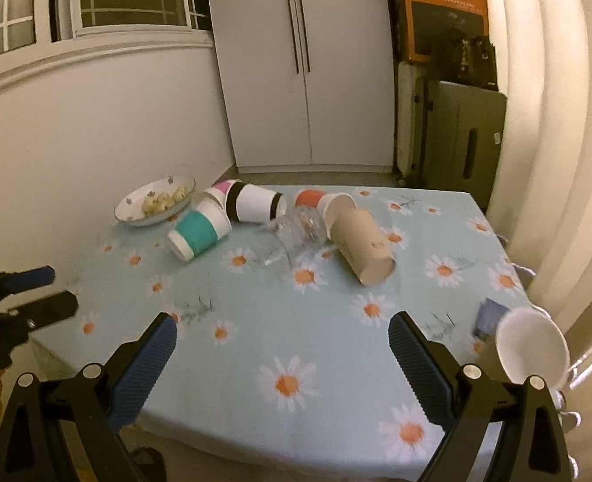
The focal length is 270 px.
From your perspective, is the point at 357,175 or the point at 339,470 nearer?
the point at 339,470

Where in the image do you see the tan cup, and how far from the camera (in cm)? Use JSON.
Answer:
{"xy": [365, 243], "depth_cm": 32.7}

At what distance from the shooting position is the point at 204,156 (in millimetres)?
1389

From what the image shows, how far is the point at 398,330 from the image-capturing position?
0.329 feet

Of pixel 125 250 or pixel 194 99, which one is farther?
pixel 194 99

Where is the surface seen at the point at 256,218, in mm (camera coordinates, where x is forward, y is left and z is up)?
(454, 67, 38)

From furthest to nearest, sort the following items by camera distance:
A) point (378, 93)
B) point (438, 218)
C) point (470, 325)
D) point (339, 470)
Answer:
point (378, 93)
point (438, 218)
point (470, 325)
point (339, 470)

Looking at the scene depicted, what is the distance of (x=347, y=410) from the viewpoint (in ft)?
0.707

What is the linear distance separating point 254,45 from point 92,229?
127.8 cm

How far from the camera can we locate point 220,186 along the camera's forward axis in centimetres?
47.8

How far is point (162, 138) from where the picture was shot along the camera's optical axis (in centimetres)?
102.7

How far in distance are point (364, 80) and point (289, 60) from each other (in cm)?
42.9

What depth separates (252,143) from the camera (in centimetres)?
162.7

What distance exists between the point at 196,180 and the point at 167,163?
0.898ft

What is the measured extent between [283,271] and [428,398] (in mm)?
315

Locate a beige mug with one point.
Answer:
(532, 351)

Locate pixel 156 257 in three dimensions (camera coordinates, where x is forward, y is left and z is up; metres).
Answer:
(0.429, 0.244, -0.028)

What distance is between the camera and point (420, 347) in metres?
0.082

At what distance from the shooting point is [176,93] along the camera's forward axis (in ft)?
3.495
